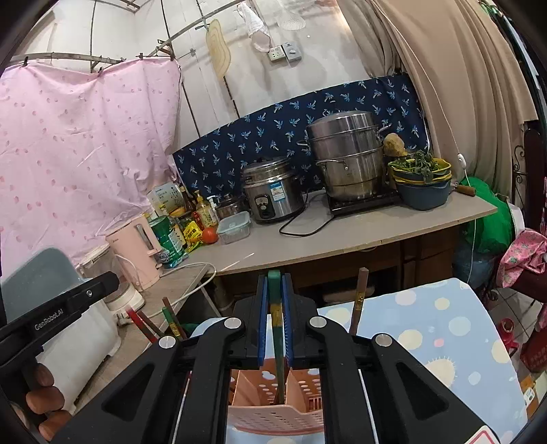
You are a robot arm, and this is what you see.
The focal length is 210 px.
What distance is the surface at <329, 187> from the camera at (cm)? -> about 80.1cm
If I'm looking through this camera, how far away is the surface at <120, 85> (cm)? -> about 70.0cm
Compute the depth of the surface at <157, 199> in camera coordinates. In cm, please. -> about 102.7cm
